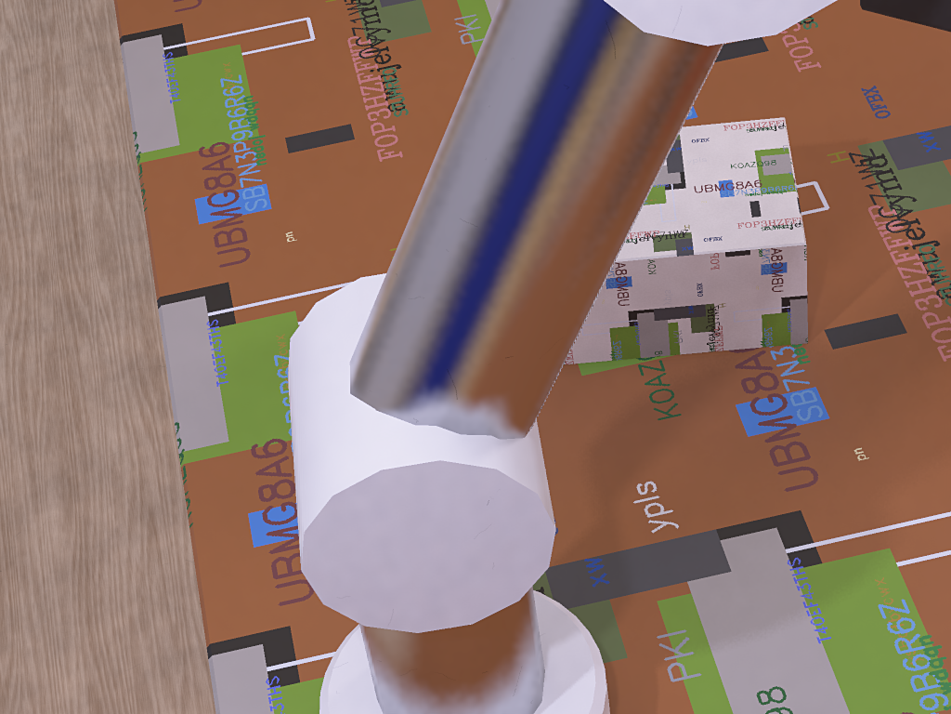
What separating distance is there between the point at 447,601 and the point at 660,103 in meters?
0.212

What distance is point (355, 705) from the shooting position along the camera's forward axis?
91.3cm

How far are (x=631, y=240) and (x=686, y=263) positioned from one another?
28 millimetres

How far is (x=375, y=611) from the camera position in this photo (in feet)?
2.636

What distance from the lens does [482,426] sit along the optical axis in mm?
766

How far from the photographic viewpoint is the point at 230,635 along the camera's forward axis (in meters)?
0.991

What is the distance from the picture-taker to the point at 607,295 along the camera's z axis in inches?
41.46

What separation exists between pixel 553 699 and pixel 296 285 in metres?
0.319

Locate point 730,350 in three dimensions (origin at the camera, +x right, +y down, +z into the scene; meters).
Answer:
(0.120, -0.003, 1.079)

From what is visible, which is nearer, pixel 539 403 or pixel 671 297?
pixel 539 403

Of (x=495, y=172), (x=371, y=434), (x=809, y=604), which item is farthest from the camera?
(x=809, y=604)

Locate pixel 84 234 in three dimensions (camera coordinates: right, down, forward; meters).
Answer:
(-0.452, -0.141, 2.659)

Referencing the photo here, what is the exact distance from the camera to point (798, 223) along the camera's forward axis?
1.042 m

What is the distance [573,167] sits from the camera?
0.693m

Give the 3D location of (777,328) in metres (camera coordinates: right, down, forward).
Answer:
(0.141, -0.013, 1.069)

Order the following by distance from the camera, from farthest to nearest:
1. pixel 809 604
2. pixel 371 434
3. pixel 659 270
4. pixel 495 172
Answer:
pixel 659 270, pixel 809 604, pixel 371 434, pixel 495 172

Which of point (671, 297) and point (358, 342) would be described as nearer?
point (358, 342)

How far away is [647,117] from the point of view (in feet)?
2.245

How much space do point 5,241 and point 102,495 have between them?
1.459 feet

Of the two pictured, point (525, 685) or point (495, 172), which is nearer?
point (495, 172)

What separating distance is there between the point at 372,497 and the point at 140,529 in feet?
5.223

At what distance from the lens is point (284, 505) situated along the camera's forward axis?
41.00 inches

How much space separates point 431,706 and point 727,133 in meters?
0.354
